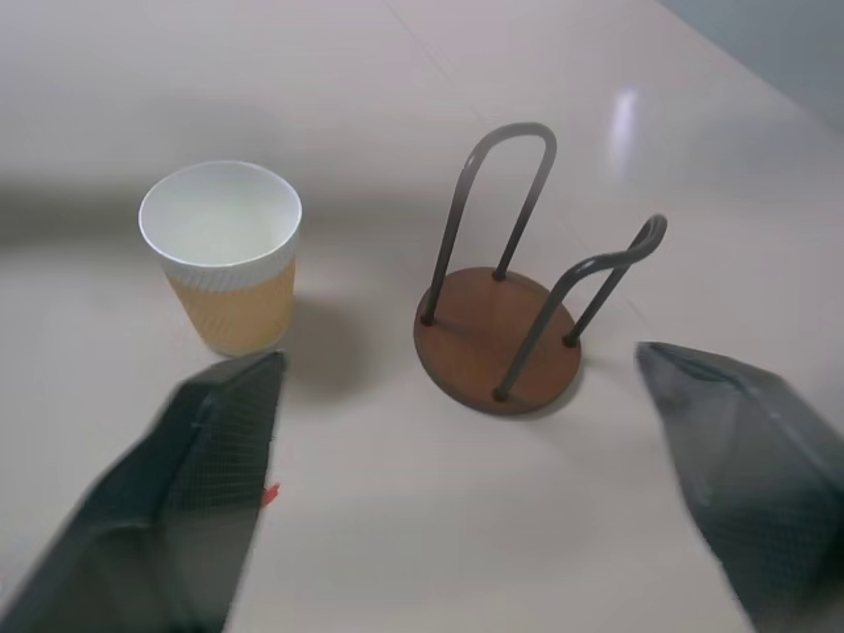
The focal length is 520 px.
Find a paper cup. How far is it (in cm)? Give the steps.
Location: (220, 220)
Edges: (192, 166), (285, 330)
Apparent size = √((285 - 192)² + (330 - 166)²) = 189 px
Real size ≈ 10.0 cm
Depth = focal length · real size / apparent size = 520 · 10.0 / 189 = 27.5 cm
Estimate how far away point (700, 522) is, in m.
0.081
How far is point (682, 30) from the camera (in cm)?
66.7
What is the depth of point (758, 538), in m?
0.069
